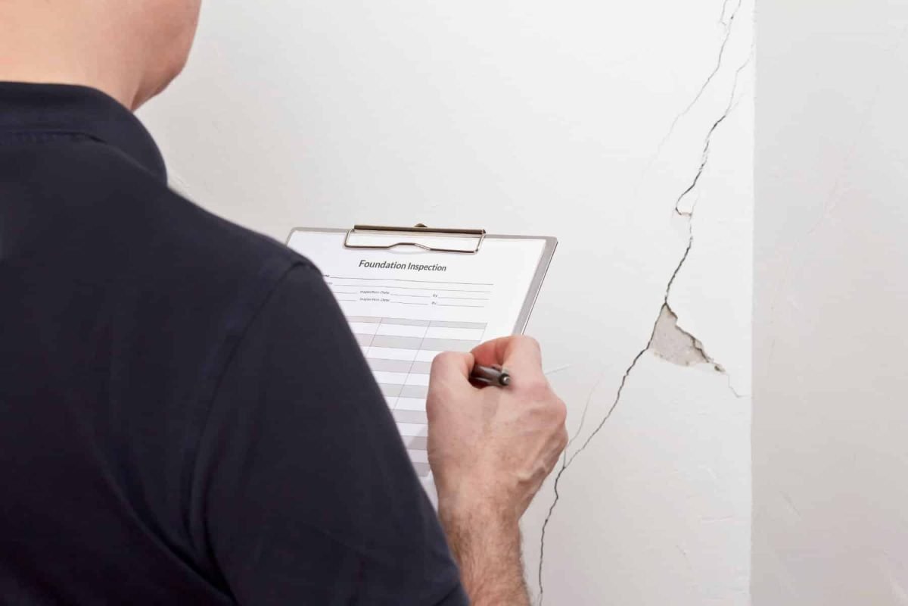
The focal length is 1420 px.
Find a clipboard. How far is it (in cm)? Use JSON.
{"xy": [450, 235], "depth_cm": 127.2}
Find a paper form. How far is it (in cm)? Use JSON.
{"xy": [422, 310], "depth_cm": 123.1}
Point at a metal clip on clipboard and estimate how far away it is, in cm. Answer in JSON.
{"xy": [412, 232], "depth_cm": 127.5}
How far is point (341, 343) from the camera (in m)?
0.857
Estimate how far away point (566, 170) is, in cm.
150.9
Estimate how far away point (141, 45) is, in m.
0.970
